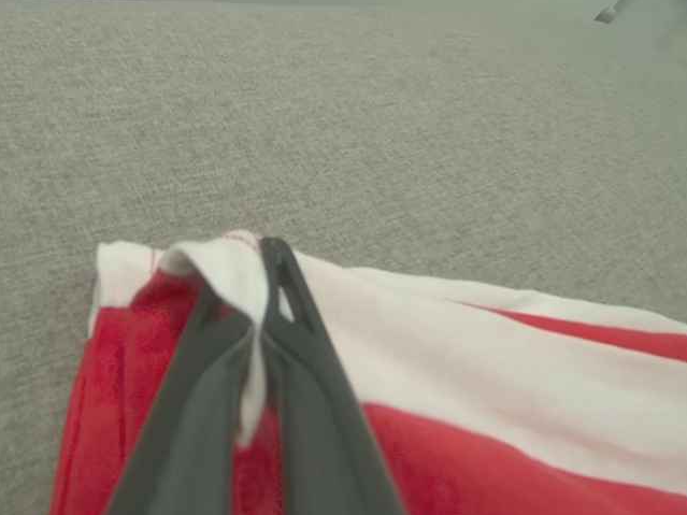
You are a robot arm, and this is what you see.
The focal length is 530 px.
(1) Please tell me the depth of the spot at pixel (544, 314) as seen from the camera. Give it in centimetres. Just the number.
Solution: 16.3
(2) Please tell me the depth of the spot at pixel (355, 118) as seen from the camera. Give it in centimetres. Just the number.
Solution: 20.8
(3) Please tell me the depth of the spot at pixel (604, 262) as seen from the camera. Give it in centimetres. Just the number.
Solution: 21.5
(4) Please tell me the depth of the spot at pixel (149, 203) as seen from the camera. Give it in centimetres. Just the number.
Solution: 13.6
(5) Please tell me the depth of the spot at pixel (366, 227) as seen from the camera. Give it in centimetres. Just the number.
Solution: 16.7
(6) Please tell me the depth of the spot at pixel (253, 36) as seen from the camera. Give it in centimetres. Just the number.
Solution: 22.4
